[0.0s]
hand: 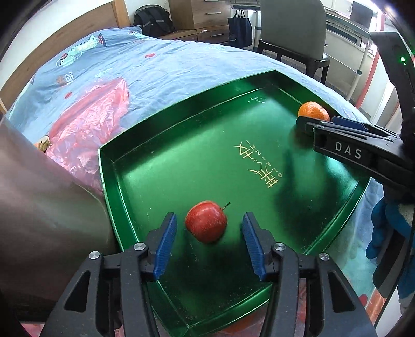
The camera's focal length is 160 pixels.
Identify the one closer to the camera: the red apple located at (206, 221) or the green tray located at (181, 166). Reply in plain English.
It's the red apple.
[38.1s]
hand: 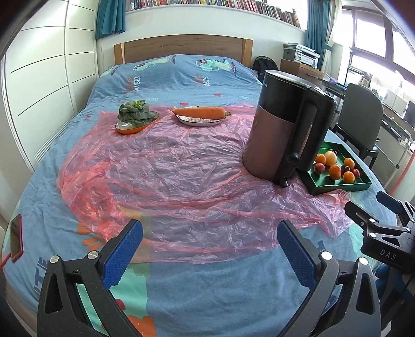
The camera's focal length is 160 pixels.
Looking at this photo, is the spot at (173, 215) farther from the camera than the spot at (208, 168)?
Nope.
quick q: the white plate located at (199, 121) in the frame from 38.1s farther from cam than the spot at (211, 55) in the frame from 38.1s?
Nope.
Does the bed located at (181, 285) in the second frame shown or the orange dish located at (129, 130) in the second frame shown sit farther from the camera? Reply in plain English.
That's the orange dish.
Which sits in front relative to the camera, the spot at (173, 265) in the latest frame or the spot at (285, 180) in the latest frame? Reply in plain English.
The spot at (173, 265) in the latest frame is the nearer one.
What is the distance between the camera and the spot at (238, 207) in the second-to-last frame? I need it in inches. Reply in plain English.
Looks like 5.8 in.
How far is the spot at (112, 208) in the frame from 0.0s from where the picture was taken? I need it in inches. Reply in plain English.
5.1 in, roughly.
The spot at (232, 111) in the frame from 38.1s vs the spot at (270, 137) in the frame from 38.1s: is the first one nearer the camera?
Nope.
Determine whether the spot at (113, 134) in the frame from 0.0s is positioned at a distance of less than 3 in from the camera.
Nope.
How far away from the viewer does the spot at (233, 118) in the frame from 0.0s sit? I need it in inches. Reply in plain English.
About 7.9 in from the camera.
